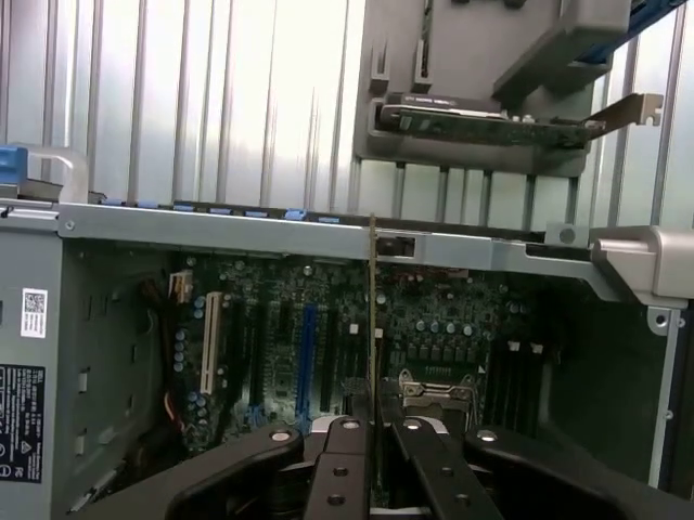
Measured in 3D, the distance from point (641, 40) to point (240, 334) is 44.4 centimetres.
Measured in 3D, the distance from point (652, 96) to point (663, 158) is 16.3 centimetres.
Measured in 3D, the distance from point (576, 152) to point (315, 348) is 29.0 centimetres.
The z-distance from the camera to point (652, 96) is 25.9 centimetres.
